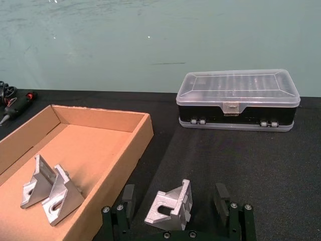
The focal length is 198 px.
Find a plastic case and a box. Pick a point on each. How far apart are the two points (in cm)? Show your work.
Plastic case: pixel (236, 98), depth ≈ 26.1 cm
Box: pixel (143, 132), depth ≈ 26.9 cm
Difference across the image ≈ 13.1 cm
Depth difference = 26.9 - 26.1 = 0.8 cm
Total distance = √(difference across the image² + depth difference²) = √(13.1² + 0.8²) = 13.1 cm
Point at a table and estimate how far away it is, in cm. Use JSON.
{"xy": [280, 165], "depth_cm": 22.5}
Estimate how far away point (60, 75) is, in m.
0.90
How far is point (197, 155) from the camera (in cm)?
25.9
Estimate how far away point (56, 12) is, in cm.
69.7
